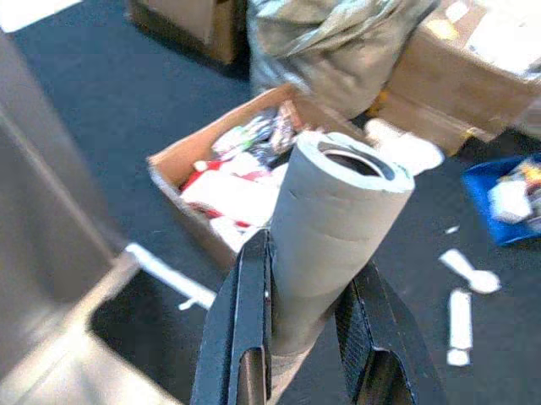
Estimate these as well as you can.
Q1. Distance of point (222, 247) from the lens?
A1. approximately 72.0 centimetres

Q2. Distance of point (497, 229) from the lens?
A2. approximately 100.3 centimetres

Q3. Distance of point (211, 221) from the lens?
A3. approximately 76.8 centimetres

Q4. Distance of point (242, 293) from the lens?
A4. approximately 7.3 centimetres

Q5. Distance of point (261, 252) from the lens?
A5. approximately 8.3 centimetres

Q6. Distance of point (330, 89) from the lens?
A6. approximately 100.0 centimetres

